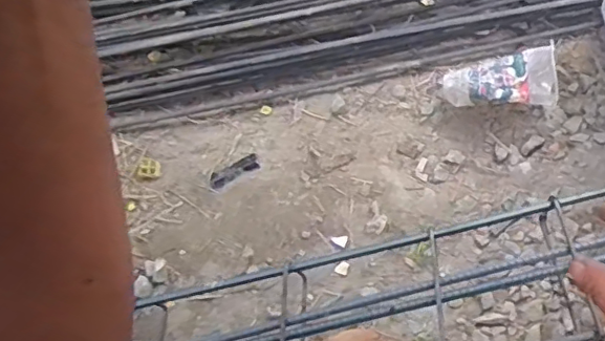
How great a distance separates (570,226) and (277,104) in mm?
445

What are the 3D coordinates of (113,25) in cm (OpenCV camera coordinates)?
(-27.4, -21.2, 92.8)

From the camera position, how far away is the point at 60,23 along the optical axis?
187 mm

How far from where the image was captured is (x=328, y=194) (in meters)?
0.802

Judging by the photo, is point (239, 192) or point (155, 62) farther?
point (155, 62)

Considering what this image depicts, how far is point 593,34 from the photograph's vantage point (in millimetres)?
846

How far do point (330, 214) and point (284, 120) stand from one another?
0.547ft

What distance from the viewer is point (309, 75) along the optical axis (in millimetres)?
893

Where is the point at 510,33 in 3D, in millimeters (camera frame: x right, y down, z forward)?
(315, -210, 871)

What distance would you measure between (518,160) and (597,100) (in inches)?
6.04

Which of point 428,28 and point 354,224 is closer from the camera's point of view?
point 354,224

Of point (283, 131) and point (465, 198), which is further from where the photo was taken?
point (283, 131)

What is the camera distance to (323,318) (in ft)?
1.730

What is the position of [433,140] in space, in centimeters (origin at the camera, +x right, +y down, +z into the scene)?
(18.6, -4.3, 81.8)

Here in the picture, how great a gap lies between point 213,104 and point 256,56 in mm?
96

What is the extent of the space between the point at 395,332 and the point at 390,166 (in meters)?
0.228

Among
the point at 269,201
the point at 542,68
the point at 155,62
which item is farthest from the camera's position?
the point at 155,62

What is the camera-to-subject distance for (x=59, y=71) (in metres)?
0.195

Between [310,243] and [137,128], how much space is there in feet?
1.014

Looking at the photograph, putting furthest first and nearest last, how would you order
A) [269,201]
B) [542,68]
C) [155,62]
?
1. [155,62]
2. [269,201]
3. [542,68]

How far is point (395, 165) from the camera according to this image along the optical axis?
80.7 centimetres

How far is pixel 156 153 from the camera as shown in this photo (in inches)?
34.32

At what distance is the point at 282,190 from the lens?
816mm
